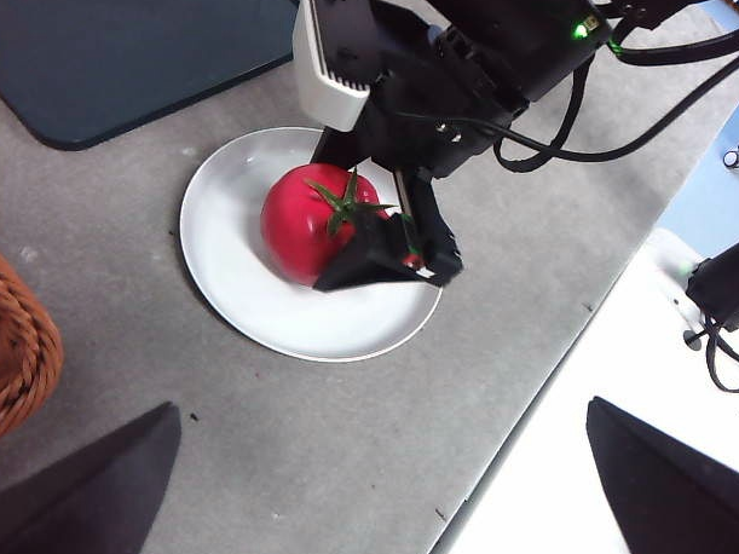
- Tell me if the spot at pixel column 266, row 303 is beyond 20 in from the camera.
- no
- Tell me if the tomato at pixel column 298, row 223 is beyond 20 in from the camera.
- no
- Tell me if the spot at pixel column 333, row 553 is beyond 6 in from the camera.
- yes
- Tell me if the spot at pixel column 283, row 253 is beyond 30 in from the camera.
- no
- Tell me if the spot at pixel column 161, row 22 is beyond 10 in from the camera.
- yes
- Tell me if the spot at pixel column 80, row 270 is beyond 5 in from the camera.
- yes
